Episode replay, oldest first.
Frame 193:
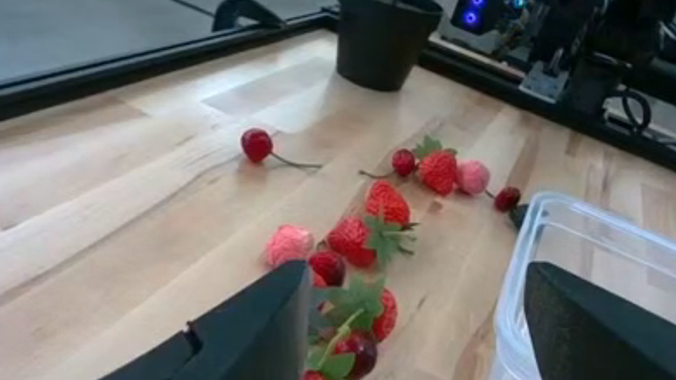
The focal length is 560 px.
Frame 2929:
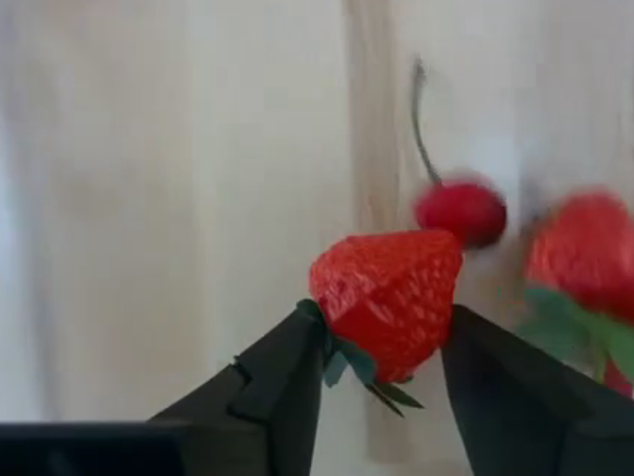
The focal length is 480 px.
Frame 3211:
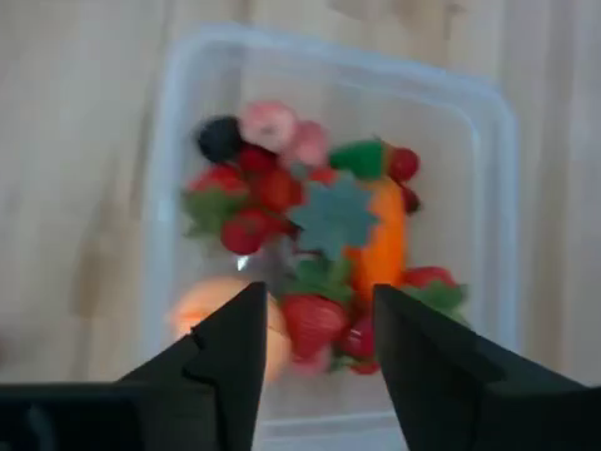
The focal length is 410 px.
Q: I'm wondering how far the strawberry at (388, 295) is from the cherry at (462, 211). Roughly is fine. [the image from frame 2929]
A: 3 cm
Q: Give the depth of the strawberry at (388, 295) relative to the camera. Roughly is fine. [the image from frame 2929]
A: 10 cm
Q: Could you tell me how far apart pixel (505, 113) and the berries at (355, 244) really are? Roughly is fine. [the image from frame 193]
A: 36 cm
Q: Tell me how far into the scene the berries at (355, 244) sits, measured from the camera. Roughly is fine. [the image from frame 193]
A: 32 cm
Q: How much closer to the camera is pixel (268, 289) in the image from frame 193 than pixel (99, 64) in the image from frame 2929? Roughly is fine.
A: 5 cm
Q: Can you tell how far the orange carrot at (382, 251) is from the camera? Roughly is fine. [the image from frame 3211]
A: 22 cm
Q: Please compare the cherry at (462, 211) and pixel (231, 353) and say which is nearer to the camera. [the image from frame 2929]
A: the cherry at (462, 211)
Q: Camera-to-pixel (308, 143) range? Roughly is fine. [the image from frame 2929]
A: 14 cm
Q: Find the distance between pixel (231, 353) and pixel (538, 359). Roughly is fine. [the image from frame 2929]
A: 9 cm
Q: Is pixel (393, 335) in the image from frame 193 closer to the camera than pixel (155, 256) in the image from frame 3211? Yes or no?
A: no
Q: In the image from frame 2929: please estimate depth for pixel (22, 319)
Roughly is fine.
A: 15 cm
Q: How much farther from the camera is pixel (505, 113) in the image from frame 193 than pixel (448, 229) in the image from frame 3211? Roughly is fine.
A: 33 cm
